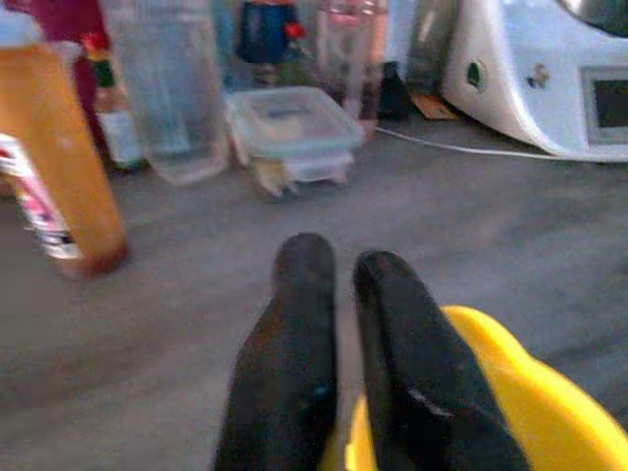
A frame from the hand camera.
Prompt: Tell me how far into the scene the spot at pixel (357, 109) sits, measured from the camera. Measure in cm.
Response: The spot at pixel (357, 109) has a depth from the camera of 45.0 cm.

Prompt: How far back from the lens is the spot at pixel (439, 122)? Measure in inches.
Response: From the viewpoint of this photo, the spot at pixel (439, 122) is 19.8 in away.

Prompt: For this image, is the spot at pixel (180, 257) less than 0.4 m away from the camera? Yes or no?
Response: Yes

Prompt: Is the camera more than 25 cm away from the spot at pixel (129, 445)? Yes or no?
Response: No

